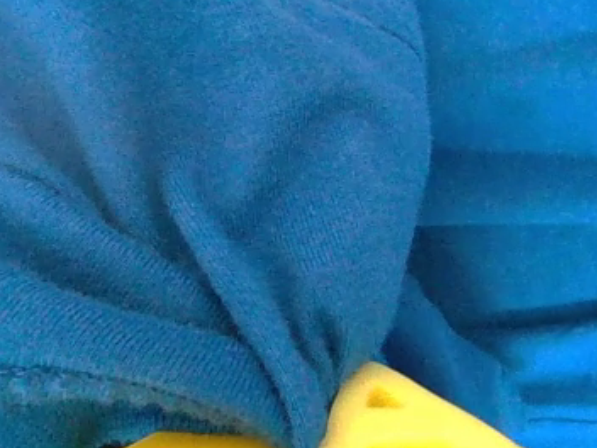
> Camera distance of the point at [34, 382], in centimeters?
6.9 centimeters
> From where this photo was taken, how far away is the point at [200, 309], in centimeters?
7.7 centimeters
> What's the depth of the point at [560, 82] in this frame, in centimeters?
16.4 centimeters
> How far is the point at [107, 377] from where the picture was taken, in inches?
2.7 inches
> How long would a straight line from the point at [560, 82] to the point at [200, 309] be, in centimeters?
12.5 centimeters
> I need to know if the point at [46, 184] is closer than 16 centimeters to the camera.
Yes
